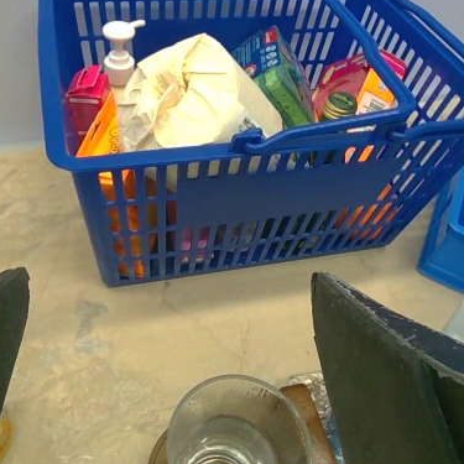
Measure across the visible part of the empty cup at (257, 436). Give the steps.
Real size ~ 8.3 cm
Opposite edges: (167, 436), (309, 436)
Apparent size = 309 - 167 = 142 px
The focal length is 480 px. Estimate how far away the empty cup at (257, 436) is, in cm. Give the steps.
Distance from the camera = focal length * real size / apparent size = 480 * 8.3 / 142 = 28.1 cm
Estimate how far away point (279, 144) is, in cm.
33.8
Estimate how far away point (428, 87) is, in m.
0.487
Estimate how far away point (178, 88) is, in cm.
36.5
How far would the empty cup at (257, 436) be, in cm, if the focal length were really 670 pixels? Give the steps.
Distance from the camera = focal length * real size / apparent size = 670 * 8.3 / 142 = 39.2 cm
